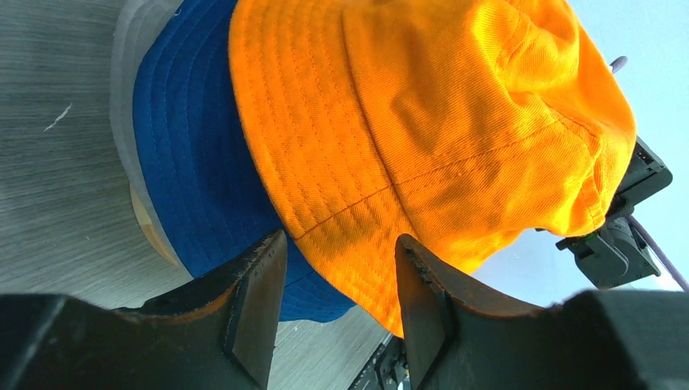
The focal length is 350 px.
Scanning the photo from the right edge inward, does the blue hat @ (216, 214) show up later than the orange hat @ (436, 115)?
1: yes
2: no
1: yes
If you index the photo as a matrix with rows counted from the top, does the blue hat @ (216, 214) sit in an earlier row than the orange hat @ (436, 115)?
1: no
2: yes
1: no
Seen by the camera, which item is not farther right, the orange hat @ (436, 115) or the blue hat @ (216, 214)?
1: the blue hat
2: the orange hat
1: the blue hat
